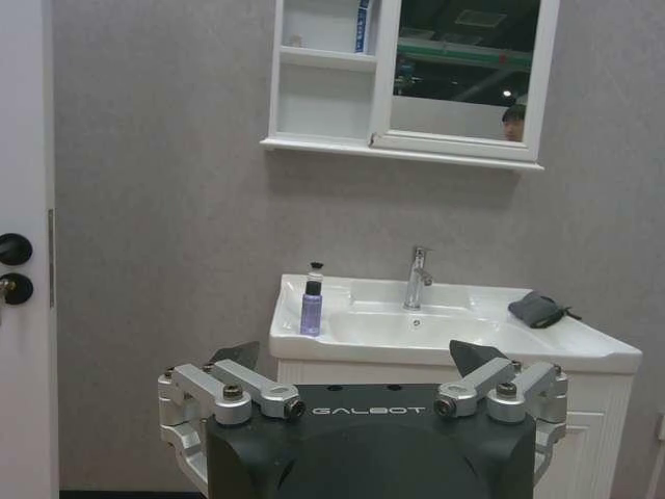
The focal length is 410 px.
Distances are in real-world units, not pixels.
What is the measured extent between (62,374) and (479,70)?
4.915 ft

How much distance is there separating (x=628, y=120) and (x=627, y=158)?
11.4 centimetres

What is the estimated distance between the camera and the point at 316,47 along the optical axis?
1.126 m

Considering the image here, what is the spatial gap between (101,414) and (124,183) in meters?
0.713

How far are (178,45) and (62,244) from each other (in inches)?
25.31

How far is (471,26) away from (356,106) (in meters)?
0.362

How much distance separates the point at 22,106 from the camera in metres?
0.622

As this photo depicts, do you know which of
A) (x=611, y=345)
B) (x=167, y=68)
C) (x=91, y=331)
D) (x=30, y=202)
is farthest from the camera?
(x=91, y=331)

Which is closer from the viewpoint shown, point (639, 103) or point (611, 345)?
point (611, 345)

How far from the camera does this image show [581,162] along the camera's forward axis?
1.242 meters

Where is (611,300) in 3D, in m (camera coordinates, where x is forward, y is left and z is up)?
(1.317, -0.899, -0.149)

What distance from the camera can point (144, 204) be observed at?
1.167 metres

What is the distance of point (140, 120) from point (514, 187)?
3.625 ft

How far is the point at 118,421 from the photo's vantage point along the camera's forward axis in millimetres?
1261

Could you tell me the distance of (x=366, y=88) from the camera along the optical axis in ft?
3.776

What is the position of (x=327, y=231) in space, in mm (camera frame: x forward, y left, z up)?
(1218, 19, 70)

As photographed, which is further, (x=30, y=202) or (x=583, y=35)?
(x=583, y=35)

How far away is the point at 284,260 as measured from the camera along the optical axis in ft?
4.006

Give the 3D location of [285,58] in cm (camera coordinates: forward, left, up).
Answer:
(108.3, 13.0, 52.1)

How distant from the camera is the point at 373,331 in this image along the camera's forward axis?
113.5cm

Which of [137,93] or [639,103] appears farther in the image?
[639,103]

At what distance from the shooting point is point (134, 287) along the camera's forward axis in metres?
1.202

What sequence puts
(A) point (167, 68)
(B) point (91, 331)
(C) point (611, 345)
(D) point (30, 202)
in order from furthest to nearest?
(B) point (91, 331)
(A) point (167, 68)
(C) point (611, 345)
(D) point (30, 202)
